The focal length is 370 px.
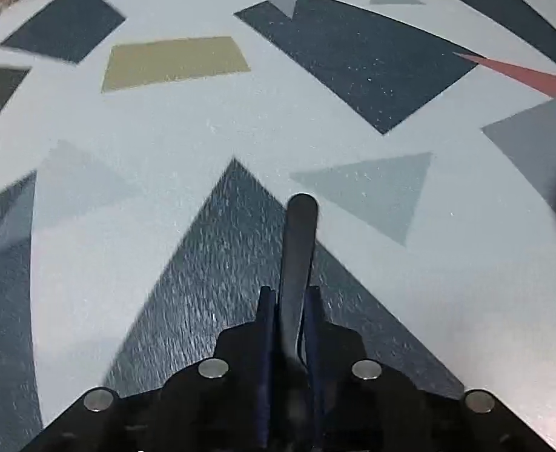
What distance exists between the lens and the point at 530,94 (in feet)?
0.630

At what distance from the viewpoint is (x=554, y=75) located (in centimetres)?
20.6

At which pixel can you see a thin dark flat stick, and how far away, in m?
(300, 235), 0.144 m

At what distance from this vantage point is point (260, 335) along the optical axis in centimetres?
9.8

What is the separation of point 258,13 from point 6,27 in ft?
0.801

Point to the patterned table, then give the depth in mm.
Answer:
(169,139), 170 mm

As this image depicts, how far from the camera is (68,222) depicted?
5.82 inches

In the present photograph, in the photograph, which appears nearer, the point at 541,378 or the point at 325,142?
the point at 541,378

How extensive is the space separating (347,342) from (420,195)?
0.087 meters

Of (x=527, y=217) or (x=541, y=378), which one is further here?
(x=527, y=217)

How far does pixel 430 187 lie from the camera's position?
157 millimetres

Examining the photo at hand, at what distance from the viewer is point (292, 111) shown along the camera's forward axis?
17.9cm

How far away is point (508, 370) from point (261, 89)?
17.6cm

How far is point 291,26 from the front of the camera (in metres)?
0.216

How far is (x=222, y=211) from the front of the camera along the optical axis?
0.152 m

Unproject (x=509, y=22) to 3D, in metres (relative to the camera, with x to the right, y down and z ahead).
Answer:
(0.198, -0.170, 0.238)

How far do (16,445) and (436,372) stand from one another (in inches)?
6.50

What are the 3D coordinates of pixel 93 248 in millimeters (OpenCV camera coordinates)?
(-77, 10, 143)

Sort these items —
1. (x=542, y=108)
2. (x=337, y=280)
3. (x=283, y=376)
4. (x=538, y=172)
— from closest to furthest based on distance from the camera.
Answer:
(x=283, y=376)
(x=337, y=280)
(x=538, y=172)
(x=542, y=108)
